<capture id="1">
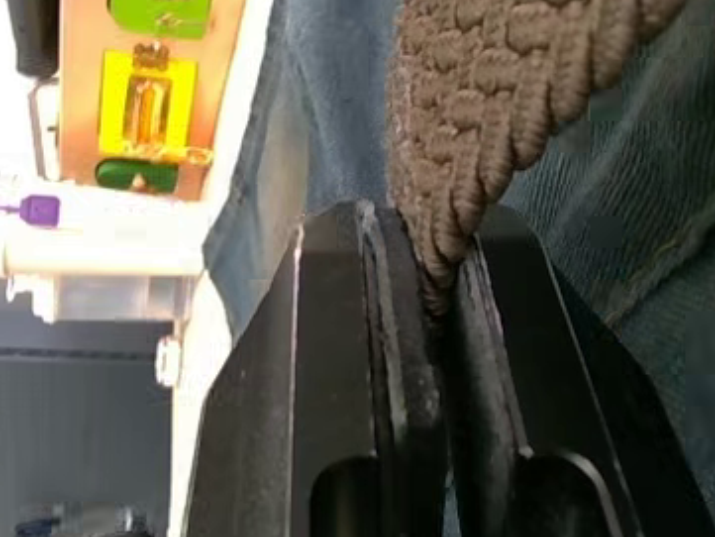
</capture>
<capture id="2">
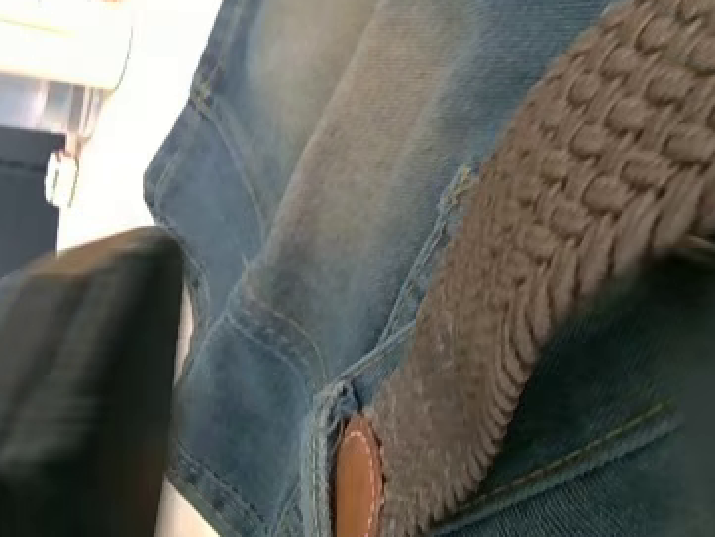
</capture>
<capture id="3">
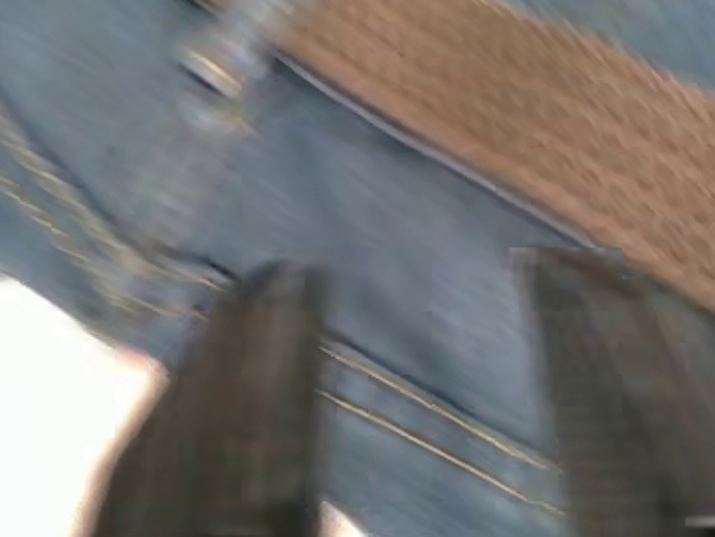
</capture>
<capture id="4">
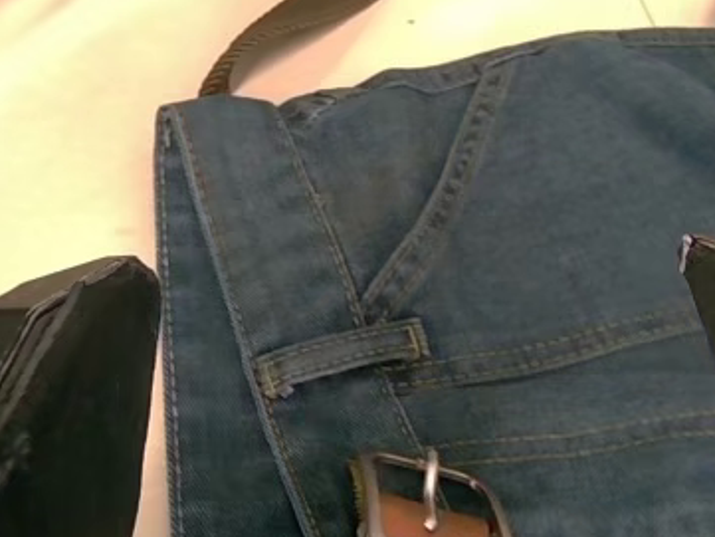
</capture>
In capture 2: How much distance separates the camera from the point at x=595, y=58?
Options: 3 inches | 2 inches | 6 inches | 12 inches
3 inches
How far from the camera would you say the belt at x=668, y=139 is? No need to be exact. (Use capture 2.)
3 inches
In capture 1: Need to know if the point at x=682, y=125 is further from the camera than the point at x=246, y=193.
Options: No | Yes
No
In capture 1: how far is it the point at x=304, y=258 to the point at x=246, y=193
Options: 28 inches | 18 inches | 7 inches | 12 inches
18 inches
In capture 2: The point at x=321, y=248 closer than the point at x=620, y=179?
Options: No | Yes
No
